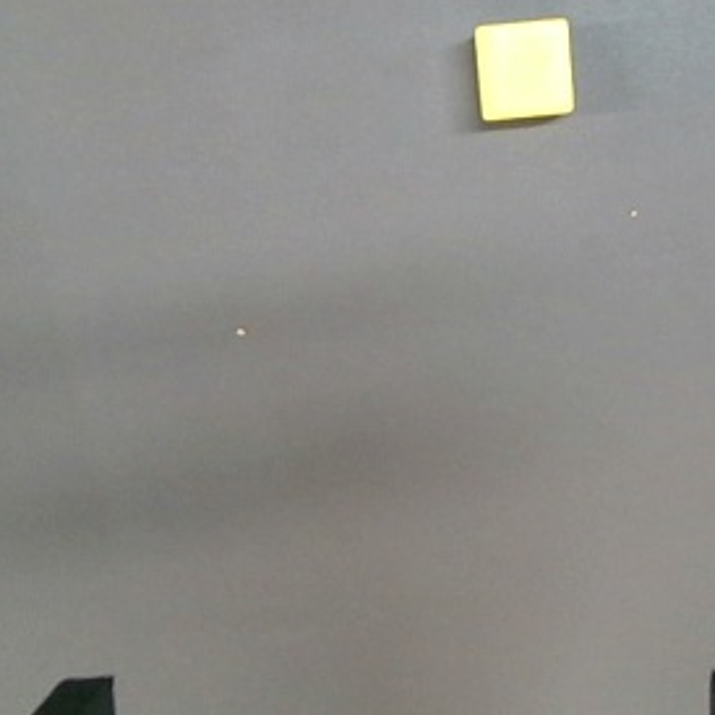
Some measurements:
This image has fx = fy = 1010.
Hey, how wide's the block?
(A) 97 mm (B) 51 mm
B

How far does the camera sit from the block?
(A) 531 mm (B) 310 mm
A

